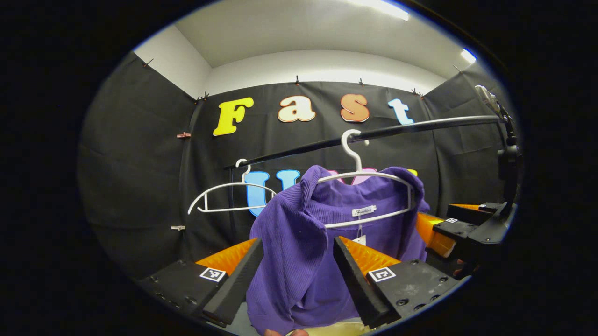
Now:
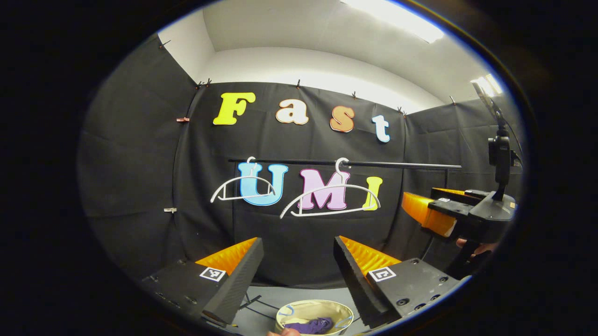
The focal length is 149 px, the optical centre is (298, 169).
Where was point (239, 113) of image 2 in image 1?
[238, 120]
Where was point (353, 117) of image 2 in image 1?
[366, 104]
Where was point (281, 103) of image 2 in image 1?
[282, 102]
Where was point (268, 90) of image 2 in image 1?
[266, 92]
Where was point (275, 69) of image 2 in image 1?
[273, 74]
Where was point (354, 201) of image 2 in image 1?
hidden
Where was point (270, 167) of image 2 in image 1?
[278, 174]
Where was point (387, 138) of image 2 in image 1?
[410, 122]
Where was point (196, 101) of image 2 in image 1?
[196, 116]
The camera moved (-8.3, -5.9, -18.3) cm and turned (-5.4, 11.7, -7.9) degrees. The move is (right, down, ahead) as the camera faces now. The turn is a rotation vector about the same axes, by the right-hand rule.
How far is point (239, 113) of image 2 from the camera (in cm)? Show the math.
Match in image 1: (238, 120)
Lens distortion: too large to triangulate
Depth ≈ 93.8 cm
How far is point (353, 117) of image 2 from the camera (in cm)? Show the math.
Match in image 1: (366, 104)
Lens distortion: too large to triangulate
Depth ≈ 108.4 cm
